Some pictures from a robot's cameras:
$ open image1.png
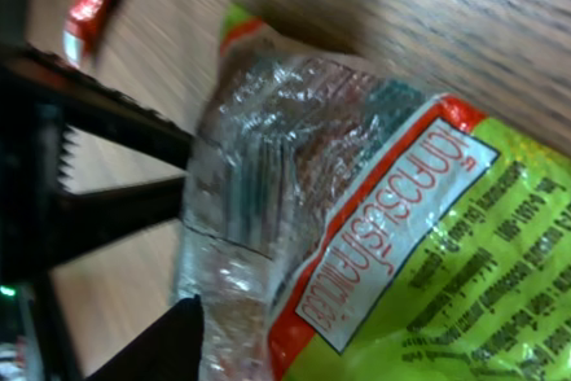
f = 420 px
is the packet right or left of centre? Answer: right
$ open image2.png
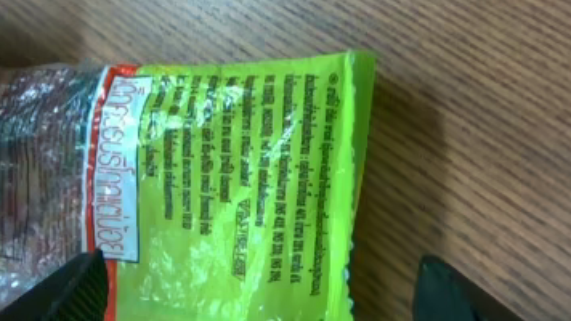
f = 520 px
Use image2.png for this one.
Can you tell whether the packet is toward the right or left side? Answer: left
